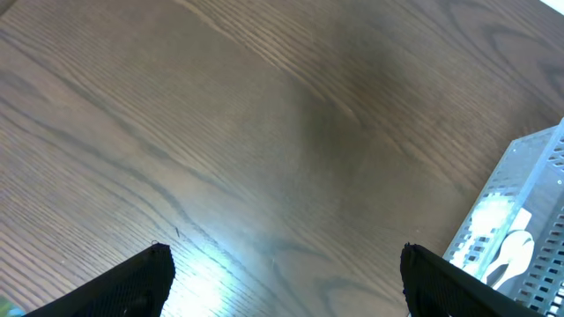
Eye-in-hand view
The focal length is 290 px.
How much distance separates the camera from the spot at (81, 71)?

Approximately 39.9 centimeters.

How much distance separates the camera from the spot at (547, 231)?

Approximately 39.9 centimeters.

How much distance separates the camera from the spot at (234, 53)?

Approximately 41.6 centimeters.

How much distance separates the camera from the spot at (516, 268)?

Approximately 37.9 centimeters.

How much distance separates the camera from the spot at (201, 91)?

Approximately 40.5 centimeters.

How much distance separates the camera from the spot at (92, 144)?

Approximately 38.6 centimeters.

